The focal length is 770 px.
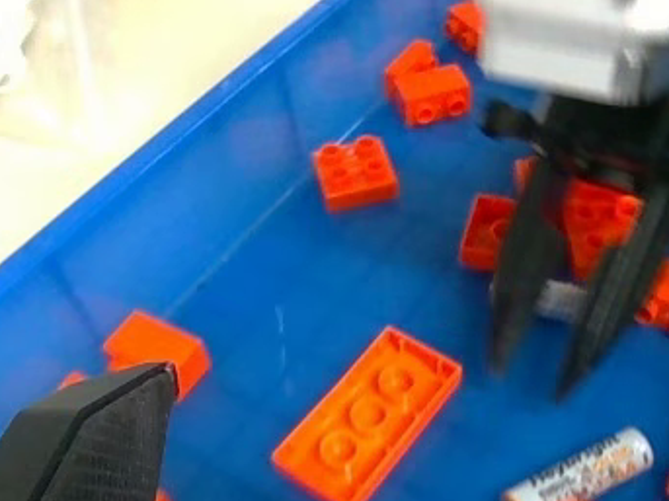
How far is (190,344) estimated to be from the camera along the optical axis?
0.834 feet

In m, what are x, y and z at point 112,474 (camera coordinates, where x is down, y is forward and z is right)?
(0.023, 0.078, -0.023)

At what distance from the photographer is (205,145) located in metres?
0.278

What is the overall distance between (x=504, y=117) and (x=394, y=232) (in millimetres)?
70

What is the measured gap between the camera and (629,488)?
0.708ft

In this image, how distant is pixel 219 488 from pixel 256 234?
11.1cm

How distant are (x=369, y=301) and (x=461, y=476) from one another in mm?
78

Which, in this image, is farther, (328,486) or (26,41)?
(26,41)

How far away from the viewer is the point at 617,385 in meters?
0.241

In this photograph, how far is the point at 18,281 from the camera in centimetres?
22.6

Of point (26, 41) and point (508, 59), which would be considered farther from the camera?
point (26, 41)

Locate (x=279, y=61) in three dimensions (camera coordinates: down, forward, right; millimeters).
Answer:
(-71, 298, -20)

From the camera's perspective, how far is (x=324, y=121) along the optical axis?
0.334m

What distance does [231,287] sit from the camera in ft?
0.952

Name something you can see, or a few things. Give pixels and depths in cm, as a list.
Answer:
- loose battery (578, 474): 21.2 cm

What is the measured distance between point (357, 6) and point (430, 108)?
5.2 cm

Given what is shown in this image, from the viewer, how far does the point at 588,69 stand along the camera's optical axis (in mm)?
176

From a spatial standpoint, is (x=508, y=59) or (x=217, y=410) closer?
(x=508, y=59)
